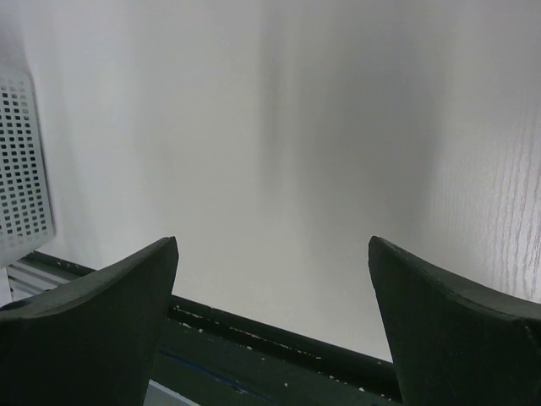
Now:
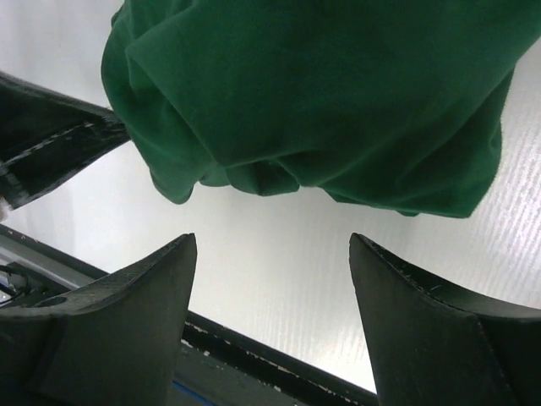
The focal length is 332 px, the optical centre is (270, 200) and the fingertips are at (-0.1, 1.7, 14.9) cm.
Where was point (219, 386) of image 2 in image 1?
[213, 356]
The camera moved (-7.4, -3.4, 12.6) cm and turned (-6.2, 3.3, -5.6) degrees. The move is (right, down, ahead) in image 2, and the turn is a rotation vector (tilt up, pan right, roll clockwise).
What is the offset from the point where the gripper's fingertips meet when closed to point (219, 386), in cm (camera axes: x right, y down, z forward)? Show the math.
In image 1: (213, 356)
Lens distortion: small
Without the rotation = (213, 356) rotated by (6.2, -3.3, 5.6) degrees = (183, 309)
Shift in y = 309 − 386 = -77 px
Pixels from centre = 309 − 200 = 109 px
Depth = (focal length × move down − pixels from centre × move ahead) ÷ shift = (332 × (-3.4) − 109 × 12.6) ÷ (-77) = (-1128.8 − 1373.4) ÷ (-77) = -2502.2 ÷ (-77) = 32.5 cm
Right of the camera ≈ -5.1 cm
Down from the camera ≈ 18.6 cm
Offset = (right, down, depth) − fingertips = (-5.1, 18.6, 32.5) − (-0.1, 1.7, 14.9) = (-5.0, 16.9, 17.6) cm
Is that point where the fingertips would close? no
